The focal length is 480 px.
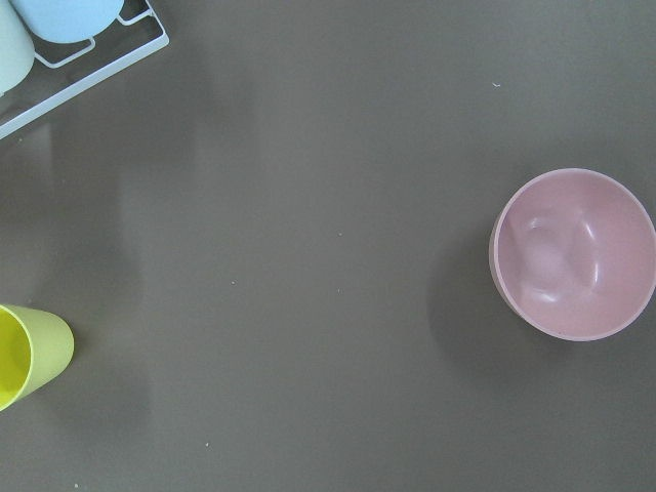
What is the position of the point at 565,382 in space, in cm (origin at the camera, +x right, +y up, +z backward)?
(20.8, -11.8, -41.8)

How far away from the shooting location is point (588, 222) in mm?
419

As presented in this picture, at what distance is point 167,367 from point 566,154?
15.74 inches

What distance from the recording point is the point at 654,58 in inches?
17.71

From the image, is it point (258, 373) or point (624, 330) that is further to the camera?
point (624, 330)

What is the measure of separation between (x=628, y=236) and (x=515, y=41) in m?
0.203

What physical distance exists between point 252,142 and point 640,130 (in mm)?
359

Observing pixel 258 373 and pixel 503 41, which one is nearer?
pixel 258 373

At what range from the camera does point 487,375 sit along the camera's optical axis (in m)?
0.413

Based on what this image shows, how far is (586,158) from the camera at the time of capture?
43.9cm

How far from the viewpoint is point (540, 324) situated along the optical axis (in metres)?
0.394

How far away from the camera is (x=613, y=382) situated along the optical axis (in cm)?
42.1

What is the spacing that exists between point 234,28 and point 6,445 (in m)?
0.399

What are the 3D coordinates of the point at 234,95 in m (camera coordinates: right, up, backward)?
(-0.083, 0.135, -0.420)

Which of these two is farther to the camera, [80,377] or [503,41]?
[503,41]

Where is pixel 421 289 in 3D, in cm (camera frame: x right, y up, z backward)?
(8.1, -3.6, -41.6)

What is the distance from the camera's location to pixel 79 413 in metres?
0.388

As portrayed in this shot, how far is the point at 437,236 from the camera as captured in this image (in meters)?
0.421

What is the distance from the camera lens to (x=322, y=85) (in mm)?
426

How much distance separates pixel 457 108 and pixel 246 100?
0.622 ft

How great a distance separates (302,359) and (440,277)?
139 mm
